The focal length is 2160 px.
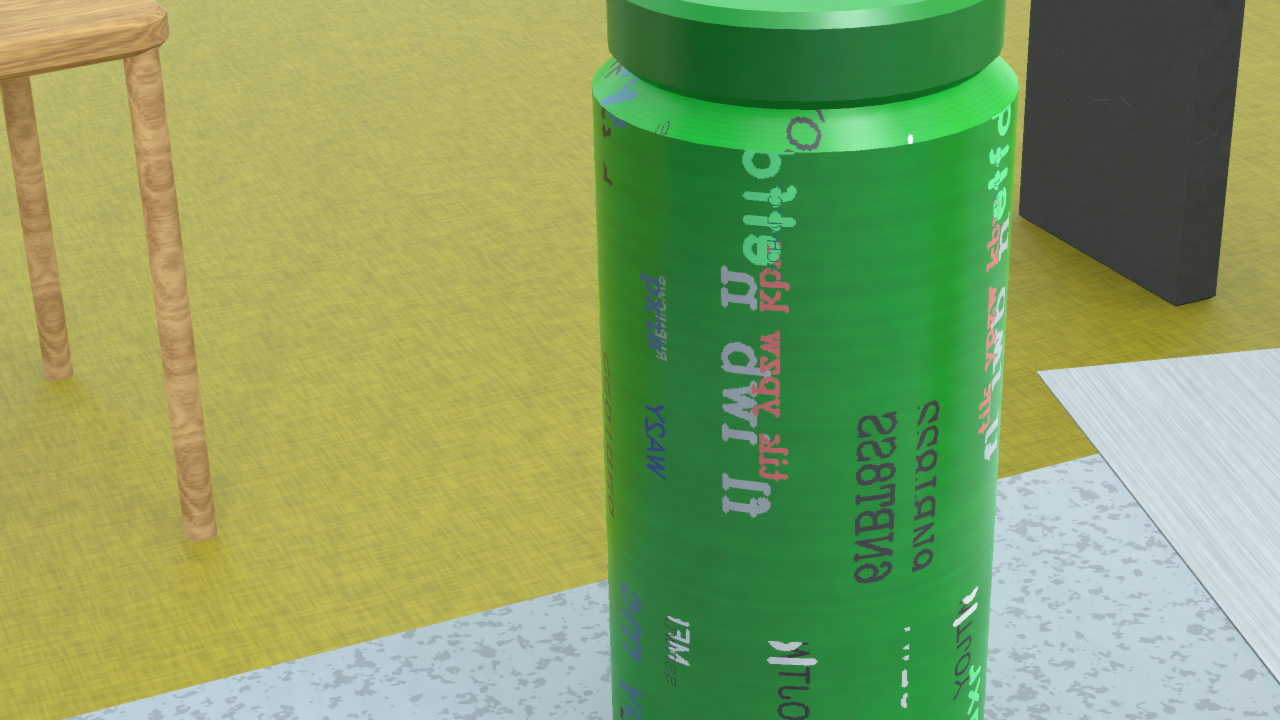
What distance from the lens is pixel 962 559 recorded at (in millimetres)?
364

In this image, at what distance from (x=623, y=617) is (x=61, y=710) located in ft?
4.366

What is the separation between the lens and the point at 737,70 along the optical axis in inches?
12.62

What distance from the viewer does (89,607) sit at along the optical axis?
1.751 metres

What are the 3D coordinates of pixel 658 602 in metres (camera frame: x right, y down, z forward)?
(0.003, 0.041, 0.367)

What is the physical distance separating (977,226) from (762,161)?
1.53 inches

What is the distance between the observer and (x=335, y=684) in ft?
1.406

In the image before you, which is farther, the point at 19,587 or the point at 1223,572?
the point at 19,587

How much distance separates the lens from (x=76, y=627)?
1.725m

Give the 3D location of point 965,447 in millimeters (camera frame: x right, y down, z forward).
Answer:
(53, 14, 354)

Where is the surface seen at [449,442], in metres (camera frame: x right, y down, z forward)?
(-0.176, 0.076, 1.999)

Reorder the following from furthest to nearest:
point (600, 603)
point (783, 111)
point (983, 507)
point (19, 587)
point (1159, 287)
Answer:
1. point (1159, 287)
2. point (19, 587)
3. point (600, 603)
4. point (983, 507)
5. point (783, 111)

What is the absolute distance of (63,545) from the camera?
1.843 meters

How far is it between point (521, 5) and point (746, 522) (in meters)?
3.008

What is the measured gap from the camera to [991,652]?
434mm

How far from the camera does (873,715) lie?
366 mm

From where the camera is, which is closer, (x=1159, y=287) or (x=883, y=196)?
(x=883, y=196)

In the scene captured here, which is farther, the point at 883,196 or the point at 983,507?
the point at 983,507

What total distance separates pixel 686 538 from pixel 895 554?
0.034 meters

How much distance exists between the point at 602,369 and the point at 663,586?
3.8 cm

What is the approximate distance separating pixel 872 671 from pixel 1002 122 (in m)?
0.094

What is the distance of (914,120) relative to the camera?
325 mm

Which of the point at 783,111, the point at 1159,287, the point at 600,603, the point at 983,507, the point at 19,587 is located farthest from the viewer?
the point at 1159,287
